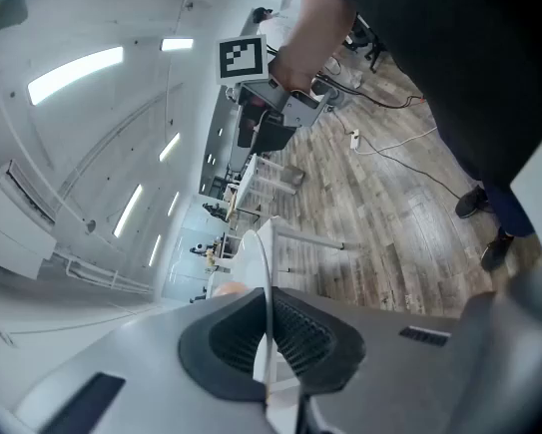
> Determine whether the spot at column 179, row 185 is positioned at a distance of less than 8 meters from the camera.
Yes.
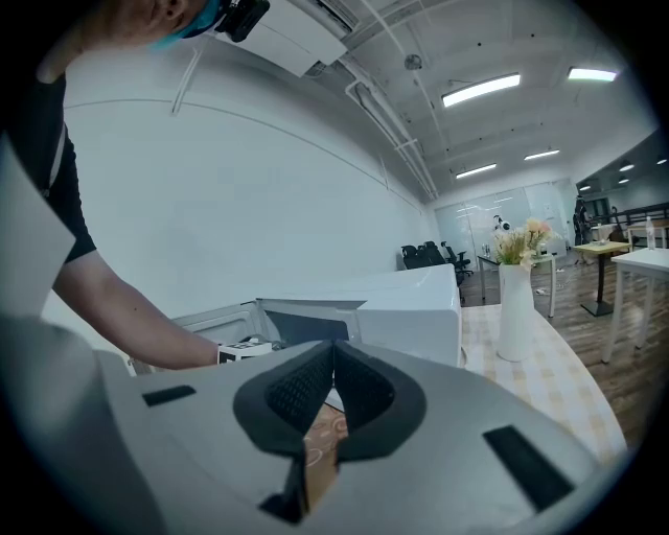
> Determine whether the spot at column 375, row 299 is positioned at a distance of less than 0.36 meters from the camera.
Yes.
